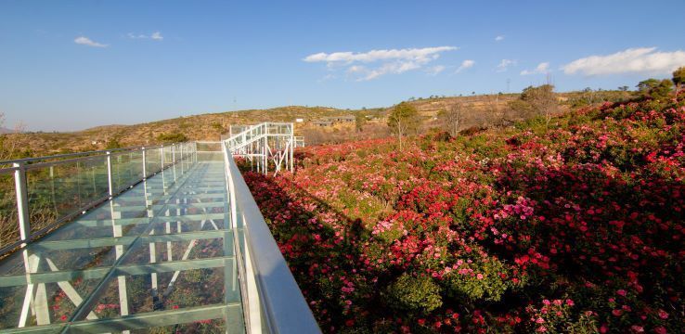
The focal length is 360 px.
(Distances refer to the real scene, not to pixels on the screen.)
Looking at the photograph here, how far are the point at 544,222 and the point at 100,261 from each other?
6.81 metres

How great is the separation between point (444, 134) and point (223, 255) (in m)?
16.4

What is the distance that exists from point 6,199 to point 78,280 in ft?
6.17

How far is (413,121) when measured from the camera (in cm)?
3478

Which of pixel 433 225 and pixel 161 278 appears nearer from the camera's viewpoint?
pixel 161 278

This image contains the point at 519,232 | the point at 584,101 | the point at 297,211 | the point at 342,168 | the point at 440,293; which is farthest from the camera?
the point at 584,101

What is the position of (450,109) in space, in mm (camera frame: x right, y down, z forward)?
(7622, -4024, 25078)

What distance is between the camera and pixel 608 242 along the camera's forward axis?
18.3 ft

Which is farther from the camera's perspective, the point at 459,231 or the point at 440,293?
the point at 459,231

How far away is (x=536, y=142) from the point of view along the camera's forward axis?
37.2 ft

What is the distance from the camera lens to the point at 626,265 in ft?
16.8

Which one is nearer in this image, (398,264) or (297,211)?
(398,264)

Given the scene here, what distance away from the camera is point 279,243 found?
695 centimetres

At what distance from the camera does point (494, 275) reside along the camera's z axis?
5.27 meters

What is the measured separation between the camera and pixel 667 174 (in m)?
6.91

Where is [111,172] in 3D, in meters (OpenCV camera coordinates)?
(-4.04, 0.09, 6.24)

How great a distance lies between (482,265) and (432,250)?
2.87ft

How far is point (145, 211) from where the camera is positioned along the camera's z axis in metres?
4.81

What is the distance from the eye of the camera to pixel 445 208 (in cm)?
800

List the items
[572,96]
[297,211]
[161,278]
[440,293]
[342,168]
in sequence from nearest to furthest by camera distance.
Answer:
1. [161,278]
2. [440,293]
3. [297,211]
4. [342,168]
5. [572,96]

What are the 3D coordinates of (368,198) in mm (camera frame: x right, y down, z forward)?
(665, 810, 9266)

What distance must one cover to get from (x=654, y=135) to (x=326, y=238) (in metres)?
8.71

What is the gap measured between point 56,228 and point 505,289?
576 cm
